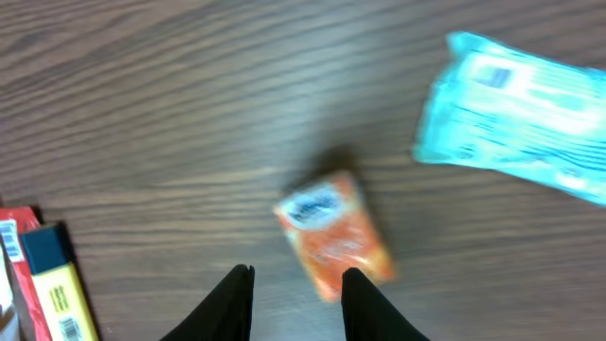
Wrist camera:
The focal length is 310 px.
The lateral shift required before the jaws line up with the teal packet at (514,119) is 121 mm to the right.
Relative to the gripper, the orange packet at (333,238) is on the right.
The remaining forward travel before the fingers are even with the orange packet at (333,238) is 85 mm.
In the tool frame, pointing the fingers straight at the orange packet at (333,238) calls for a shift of 20 mm to the right and 48 mm down.
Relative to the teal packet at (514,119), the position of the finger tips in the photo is lower.
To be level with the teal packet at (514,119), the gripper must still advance 98 mm.
